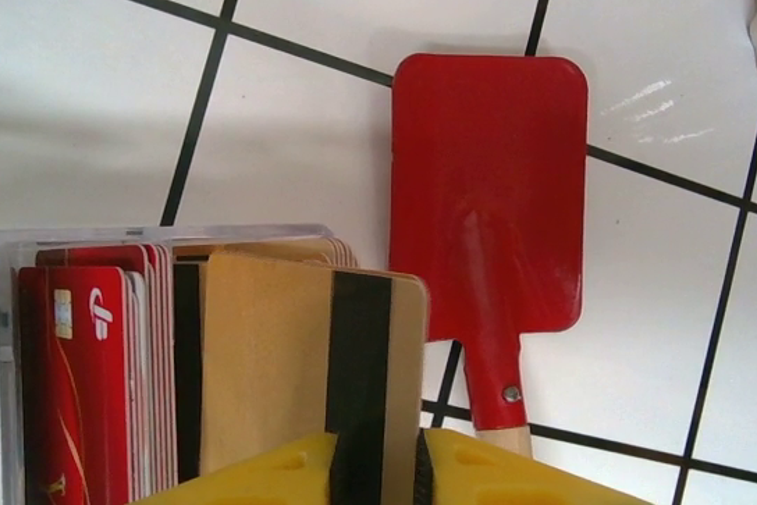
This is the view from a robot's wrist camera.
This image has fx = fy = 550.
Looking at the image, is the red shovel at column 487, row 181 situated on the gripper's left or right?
right

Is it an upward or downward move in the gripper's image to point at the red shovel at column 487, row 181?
up

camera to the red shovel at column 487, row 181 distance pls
approx. 174 mm

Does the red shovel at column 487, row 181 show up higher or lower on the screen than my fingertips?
higher

